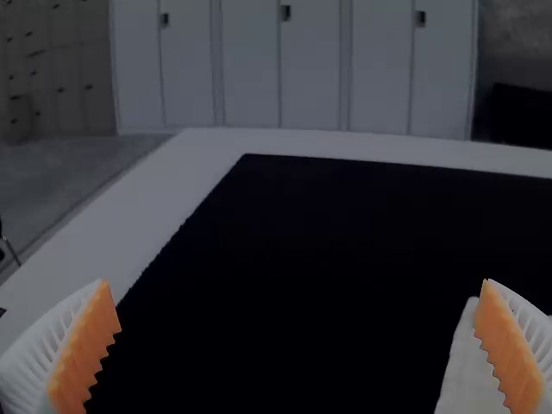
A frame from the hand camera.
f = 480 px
The point at x=186, y=32 lies at roughly 3.39 m from the camera.
The range from the camera to the point at x=65, y=370 is 0.09 m.
The Euclidean distance from the point at x=65, y=370 to the point at x=112, y=147 measures 3.93 m.
The estimated depth of the point at x=291, y=14 from the camera is 3.21 m.
Looking through the camera, the point at x=74, y=71 is about 3.67 m away.
